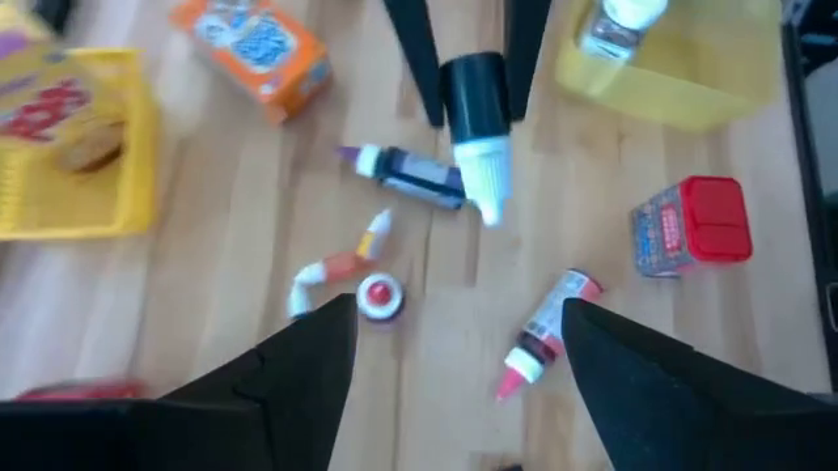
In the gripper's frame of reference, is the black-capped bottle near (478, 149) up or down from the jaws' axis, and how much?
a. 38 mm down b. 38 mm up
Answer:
b
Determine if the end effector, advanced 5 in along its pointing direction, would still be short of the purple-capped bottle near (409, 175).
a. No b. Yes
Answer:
b
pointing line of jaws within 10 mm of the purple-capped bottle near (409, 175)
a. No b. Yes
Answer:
a
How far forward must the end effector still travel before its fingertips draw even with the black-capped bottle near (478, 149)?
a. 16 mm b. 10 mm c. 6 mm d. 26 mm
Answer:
d
